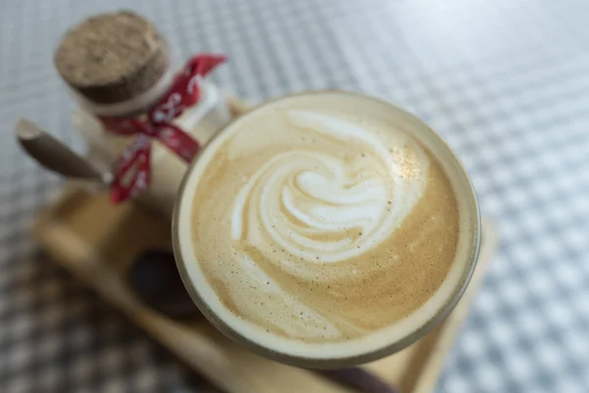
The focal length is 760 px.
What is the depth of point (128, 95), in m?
0.253
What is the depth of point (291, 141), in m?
0.238
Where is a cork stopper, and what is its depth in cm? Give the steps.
Location: (112, 57)
Endpoints: (55, 63), (166, 51)
Apparent size = √((166 − 55)² + (63 − 51)²) = 112 px
Real size ≈ 3.7 cm
Distance = focal length × real size ÷ apparent size = 760 × 3.7 ÷ 112 = 25.1 cm
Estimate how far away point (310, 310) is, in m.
0.211
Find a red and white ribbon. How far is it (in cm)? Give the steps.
Location: (159, 129)
Endpoints: (112, 199), (212, 54)
Apparent size = √((212 − 112)² + (199 − 54)²) = 176 px
Real size ≈ 6.1 cm
Distance = focal length × real size ÷ apparent size = 760 × 6.1 ÷ 176 = 26.3 cm
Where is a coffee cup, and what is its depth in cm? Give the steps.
Location: (326, 230)
Endpoints: (173, 233), (479, 224)
Apparent size = √((479 − 173)² + (233 − 224)²) = 306 px
Real size ≈ 8.9 cm
Distance = focal length × real size ÷ apparent size = 760 × 8.9 ÷ 306 = 22.1 cm
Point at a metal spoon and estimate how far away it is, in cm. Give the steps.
Location: (56, 153)
Endpoints: (15, 130), (109, 183)
Apparent size = √((109 − 15)² + (183 − 130)²) = 108 px
Real size ≈ 3.7 cm
Distance = focal length × real size ÷ apparent size = 760 × 3.7 ÷ 108 = 26.0 cm
